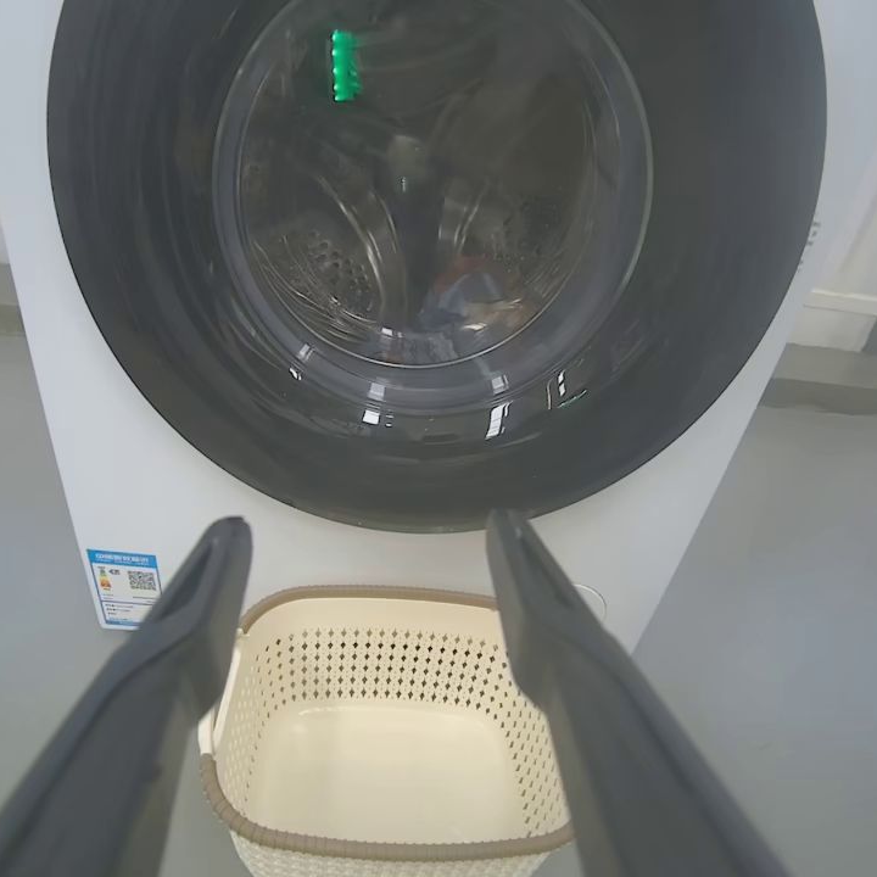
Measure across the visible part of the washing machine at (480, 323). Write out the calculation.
Actual span ≈ 58.3 cm
Edges: (23, 323), (791, 323)
Span in the image = 791 − 23 = 768 px
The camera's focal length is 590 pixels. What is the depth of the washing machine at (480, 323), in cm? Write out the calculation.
Distance = focal length × actual span / span in the image = 590 × 58.3 / 768 = 44.8 cm
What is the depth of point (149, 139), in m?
0.36
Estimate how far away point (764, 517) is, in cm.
95.9
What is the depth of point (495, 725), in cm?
57.4
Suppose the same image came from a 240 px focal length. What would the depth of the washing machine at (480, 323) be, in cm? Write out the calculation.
Distance = focal length × actual span / span in the image = 240 × 58.3 / 768 = 18.2 cm
